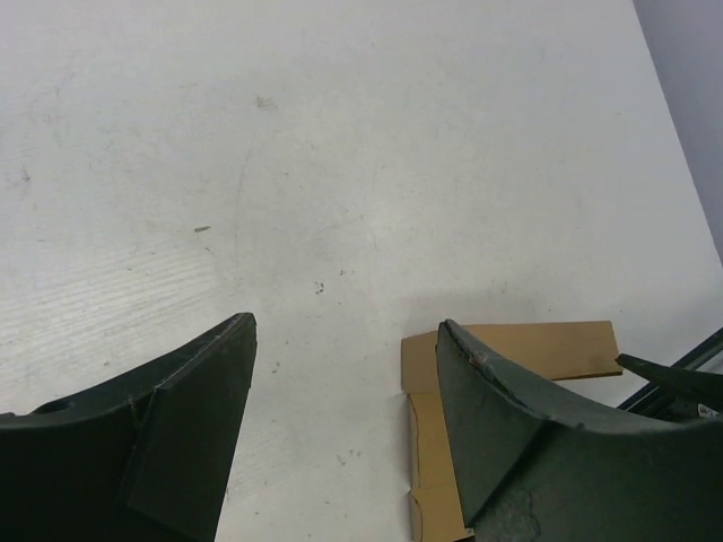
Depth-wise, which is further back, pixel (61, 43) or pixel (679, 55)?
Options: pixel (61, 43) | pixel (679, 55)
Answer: pixel (679, 55)
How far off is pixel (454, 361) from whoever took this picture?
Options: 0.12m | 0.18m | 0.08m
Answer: 0.12m
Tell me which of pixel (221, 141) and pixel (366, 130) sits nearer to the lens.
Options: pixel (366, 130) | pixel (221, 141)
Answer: pixel (221, 141)
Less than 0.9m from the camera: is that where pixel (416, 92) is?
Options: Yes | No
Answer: Yes
